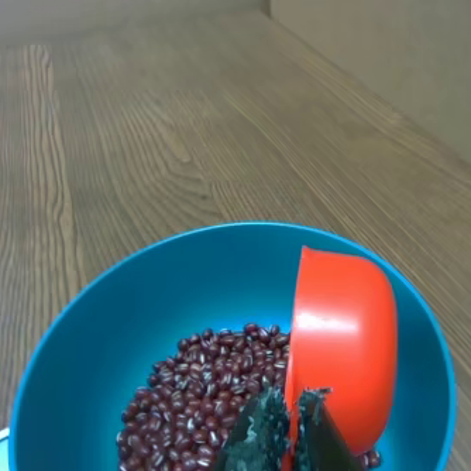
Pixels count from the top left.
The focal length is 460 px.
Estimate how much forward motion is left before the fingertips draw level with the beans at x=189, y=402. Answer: 10 centimeters
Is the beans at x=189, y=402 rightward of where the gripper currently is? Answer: nope
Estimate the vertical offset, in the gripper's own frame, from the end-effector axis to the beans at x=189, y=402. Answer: down: 9 centimeters
